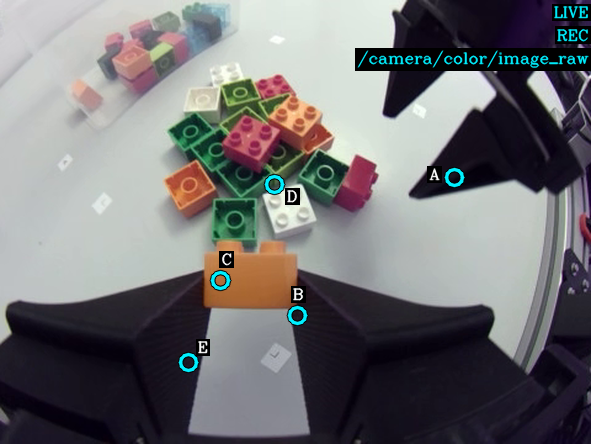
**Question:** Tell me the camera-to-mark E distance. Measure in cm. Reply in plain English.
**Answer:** Estimated at 7 cm.

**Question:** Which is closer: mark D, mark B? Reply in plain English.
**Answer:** That would be mark B.

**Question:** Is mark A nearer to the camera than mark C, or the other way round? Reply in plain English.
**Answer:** Mark C is in front.

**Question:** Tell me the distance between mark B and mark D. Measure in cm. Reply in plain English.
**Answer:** Roughly 14 cm.

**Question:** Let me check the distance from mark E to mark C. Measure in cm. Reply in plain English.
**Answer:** Close to 3 cm.

